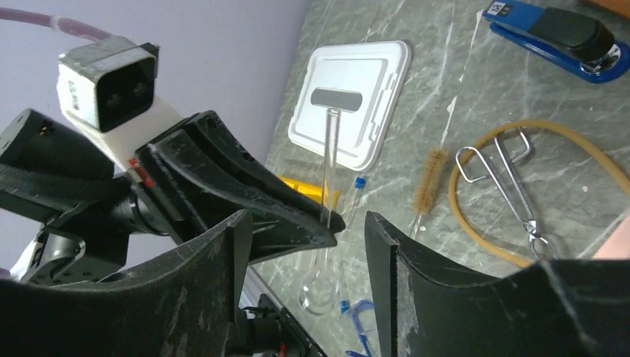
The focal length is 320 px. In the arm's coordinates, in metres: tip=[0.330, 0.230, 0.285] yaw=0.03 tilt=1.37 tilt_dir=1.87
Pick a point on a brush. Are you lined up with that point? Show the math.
Brush: pixel (436, 160)
Spot straight below the gripper: (543, 259)
Error right in the image ~ -0.084 m
Error up in the image ~ 0.128 m
Image right, in the arm's axes = (cos(yaw), sin(yaw)) = (cos(0.03), sin(0.03)) = (1.000, 0.030)
Image up, in the arm's axes = (-sin(yaw), cos(yaw)) = (-0.030, 1.000)
Move = error right * image right + error up * image up = -0.084 * (1.000, 0.030) + 0.128 * (-0.030, 1.000) = (-0.088, 0.125) m
Goal = tip + move = (0.330, 0.230) + (-0.088, 0.125) = (0.242, 0.355) m
Length of the move = sqrt((-0.088)**2 + 0.125**2) = 0.153 m
Lined up (within 0.02 m)? 0.153 >= 0.02, so no
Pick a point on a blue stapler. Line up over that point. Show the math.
Blue stapler: pixel (563, 35)
Spot straight below the gripper: (543, 259)
Error right in the image ~ 0.077 m
Error up in the image ~ 0.178 m
Image right, in the arm's axes = (cos(yaw), sin(yaw)) = (cos(0.03), sin(0.03)) = (1.000, 0.030)
Image up, in the arm's axes = (-sin(yaw), cos(yaw)) = (-0.030, 1.000)
Move = error right * image right + error up * image up = 0.077 * (1.000, 0.030) + 0.178 * (-0.030, 1.000) = (0.072, 0.180) m
Goal = tip + move = (0.330, 0.230) + (0.072, 0.180) = (0.402, 0.410) m
Length of the move = sqrt(0.072**2 + 0.180**2) = 0.194 m
Lined up before moving (within 0.02 m)? 0.194 >= 0.02, so no
